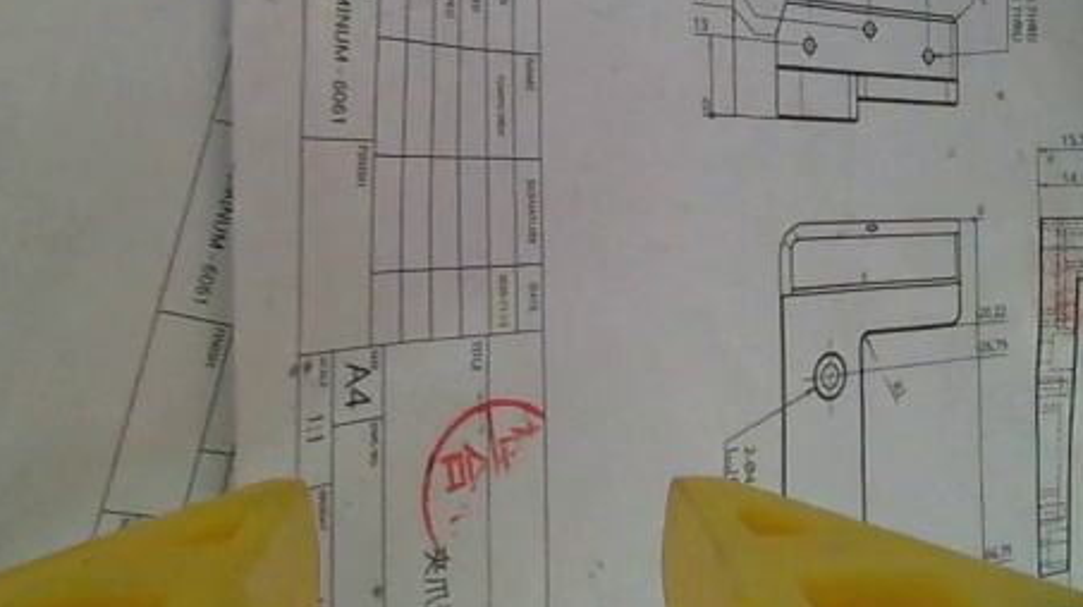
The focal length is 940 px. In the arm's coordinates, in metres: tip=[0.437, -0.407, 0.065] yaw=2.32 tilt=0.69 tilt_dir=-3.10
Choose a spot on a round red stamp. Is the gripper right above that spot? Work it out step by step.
Round red stamp: at (481, 455)
Where the gripper would land: (355, 448)
Gap right in the image ≈ 0.019 m
Gap up in the image ≈ -0.003 m
Image right, in the arm's axes = (cos(yaw), sin(yaw)) = (cos(2.32), sin(2.32)) = (-0.681, 0.732)
Image up, in the arm's axes = (-sin(yaw), cos(yaw)) = (-0.732, -0.681)
Move = gap right × image right + gap up × image up = 0.019 × (-0.681, 0.732) + (-0.003) × (-0.732, -0.681) = (-0.011, 0.016) m
Target = tip + move = (0.437, -0.407) + (-0.011, 0.016) = (0.426, -0.391) m
Distance to move = √((-0.011)² + 0.016²) = 0.019 m
Lined up (within 0.02 m)? 0.019 < 0.02, so yes
